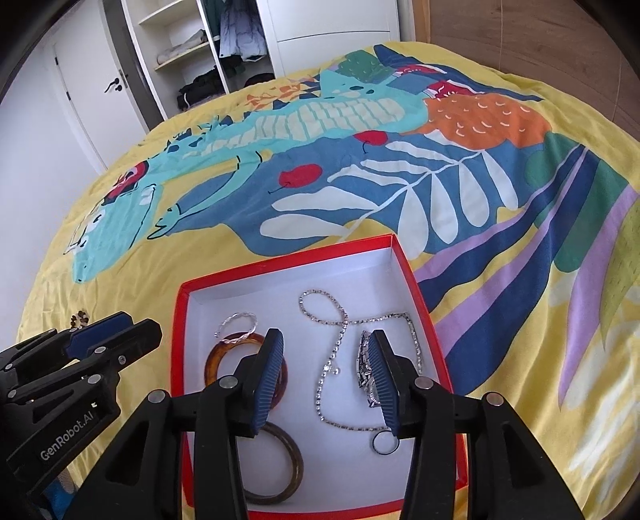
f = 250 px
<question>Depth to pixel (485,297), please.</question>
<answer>185 millimeters from the camera.</answer>
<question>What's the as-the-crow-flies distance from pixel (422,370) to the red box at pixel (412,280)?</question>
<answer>The distance is about 70 millimeters.</answer>
